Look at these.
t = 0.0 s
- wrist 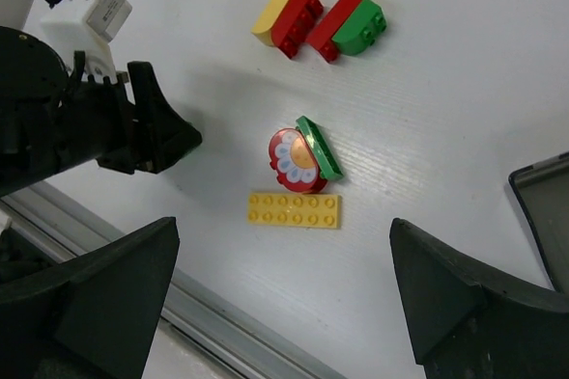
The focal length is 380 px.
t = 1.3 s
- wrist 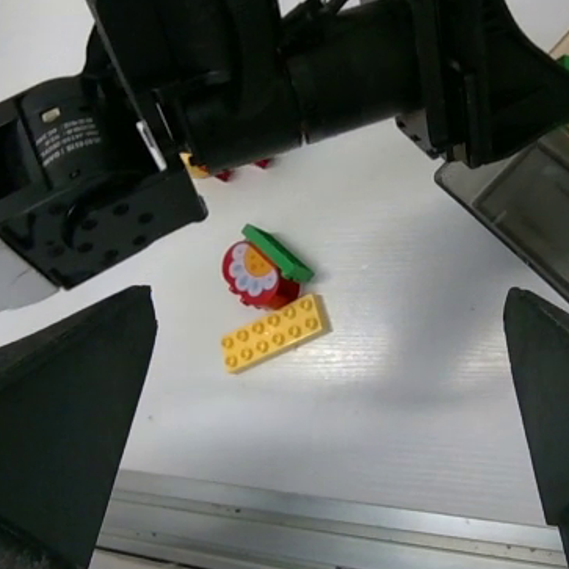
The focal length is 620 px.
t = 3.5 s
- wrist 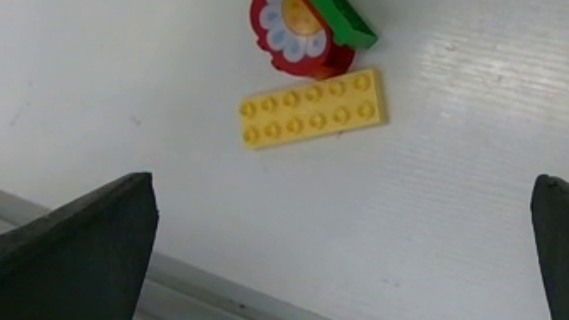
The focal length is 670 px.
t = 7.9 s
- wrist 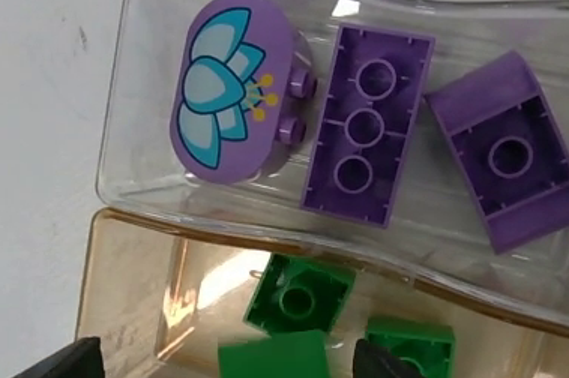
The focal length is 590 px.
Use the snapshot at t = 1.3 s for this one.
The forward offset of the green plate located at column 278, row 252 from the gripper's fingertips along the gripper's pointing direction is 8.4 in.
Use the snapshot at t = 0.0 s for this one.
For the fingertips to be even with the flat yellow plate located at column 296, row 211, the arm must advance 5.2 in.
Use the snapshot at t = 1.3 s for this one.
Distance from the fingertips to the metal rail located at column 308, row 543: 14.7 in.
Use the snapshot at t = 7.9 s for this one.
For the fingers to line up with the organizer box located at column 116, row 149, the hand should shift 2.0 in left.
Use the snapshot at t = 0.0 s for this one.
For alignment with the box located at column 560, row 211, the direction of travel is right.
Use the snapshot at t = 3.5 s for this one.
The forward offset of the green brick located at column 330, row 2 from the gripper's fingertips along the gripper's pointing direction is 7.9 in.
